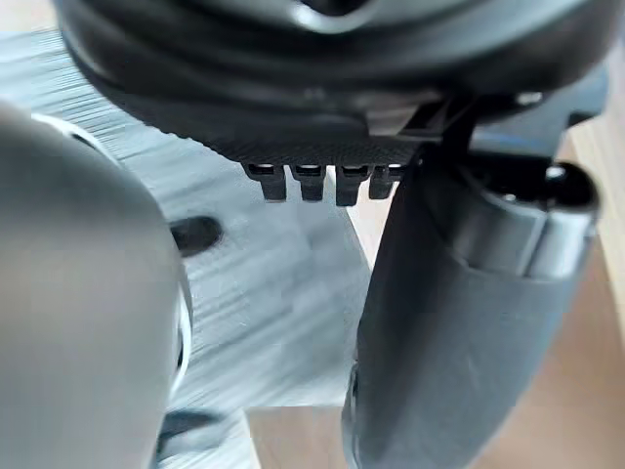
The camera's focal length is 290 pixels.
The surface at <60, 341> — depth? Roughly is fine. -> about 0.11 metres
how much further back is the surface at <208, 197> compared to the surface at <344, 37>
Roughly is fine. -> about 0.52 metres
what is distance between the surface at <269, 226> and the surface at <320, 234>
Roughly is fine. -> about 0.12 metres
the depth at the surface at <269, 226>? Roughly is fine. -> about 0.61 metres
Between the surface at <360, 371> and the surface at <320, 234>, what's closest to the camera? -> the surface at <360, 371>
